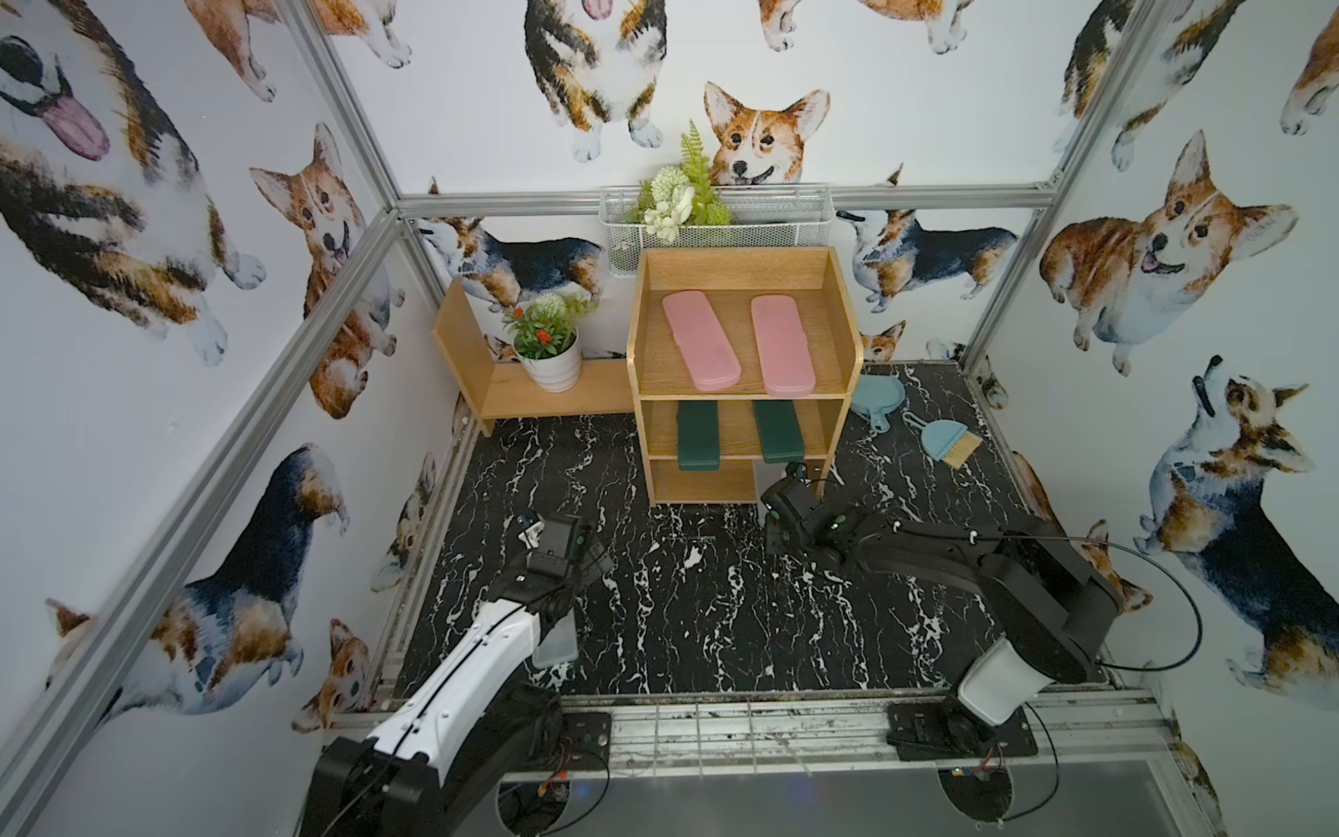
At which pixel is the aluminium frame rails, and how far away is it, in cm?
(959, 716), 66.5 cm
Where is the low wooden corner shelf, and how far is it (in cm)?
(497, 390), 111.7 cm
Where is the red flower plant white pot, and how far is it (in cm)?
(547, 339), 99.2 cm
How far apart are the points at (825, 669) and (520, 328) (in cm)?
79.8
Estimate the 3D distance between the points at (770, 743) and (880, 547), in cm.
37.1
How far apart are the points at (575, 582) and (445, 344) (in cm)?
49.4
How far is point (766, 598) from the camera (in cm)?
89.1
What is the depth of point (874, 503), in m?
1.009
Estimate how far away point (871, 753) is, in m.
0.748
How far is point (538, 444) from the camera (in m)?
1.105
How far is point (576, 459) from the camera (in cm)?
108.4
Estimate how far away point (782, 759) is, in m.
0.745
